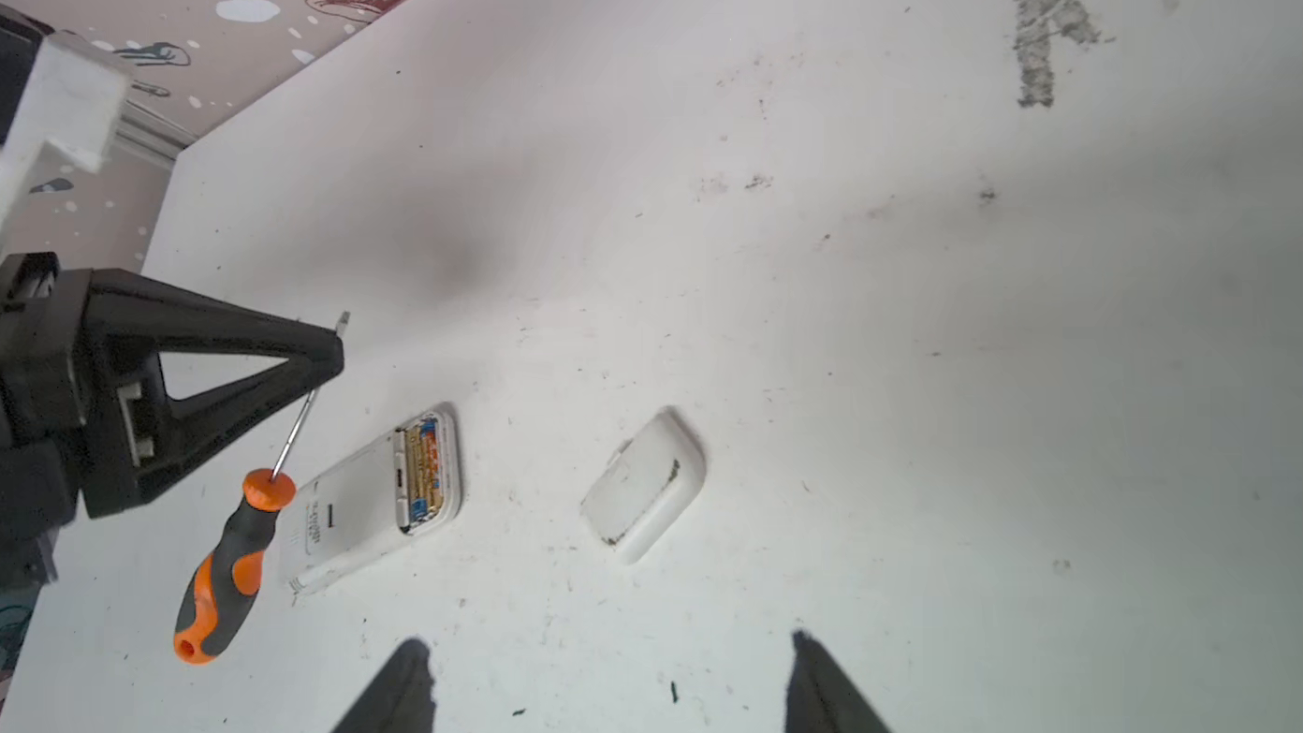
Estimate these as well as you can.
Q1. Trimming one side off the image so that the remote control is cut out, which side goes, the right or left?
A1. Left

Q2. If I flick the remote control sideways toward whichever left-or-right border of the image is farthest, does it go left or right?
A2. Right

